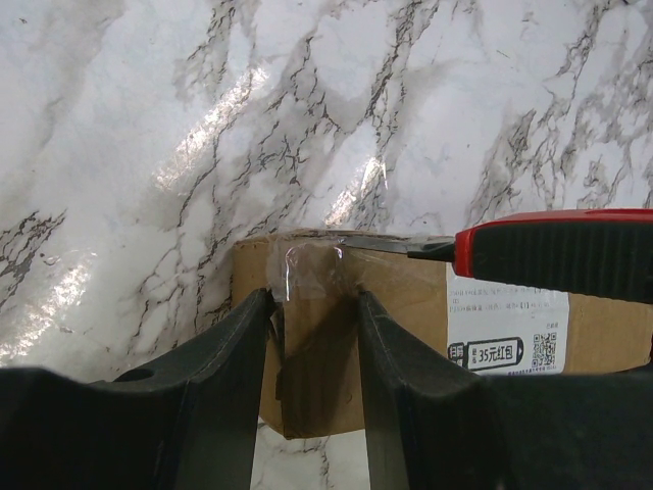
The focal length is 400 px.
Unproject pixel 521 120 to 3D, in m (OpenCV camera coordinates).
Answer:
(0.141, -0.095, 0.291)

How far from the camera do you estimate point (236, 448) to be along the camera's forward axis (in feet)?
0.303

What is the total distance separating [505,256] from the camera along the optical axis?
0.095 metres

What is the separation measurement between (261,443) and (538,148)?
0.278m

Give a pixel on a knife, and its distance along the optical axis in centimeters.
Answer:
[551,256], 8.9 centimeters

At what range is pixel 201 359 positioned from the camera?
0.083 m

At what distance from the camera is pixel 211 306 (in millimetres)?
196

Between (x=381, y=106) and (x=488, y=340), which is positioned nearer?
(x=488, y=340)

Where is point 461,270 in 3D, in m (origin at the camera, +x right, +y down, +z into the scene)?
(0.034, 0.005, 0.103)

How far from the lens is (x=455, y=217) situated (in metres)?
0.264

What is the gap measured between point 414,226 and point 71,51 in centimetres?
19.5

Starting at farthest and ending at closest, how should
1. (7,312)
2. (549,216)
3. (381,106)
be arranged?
(381,106)
(7,312)
(549,216)

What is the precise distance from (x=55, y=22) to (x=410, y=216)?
7.84 inches

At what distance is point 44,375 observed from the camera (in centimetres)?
3.6

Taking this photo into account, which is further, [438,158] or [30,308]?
[438,158]

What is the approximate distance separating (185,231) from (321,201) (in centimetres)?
7.4

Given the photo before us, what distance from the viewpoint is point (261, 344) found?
0.407 ft

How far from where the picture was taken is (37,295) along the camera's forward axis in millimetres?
164
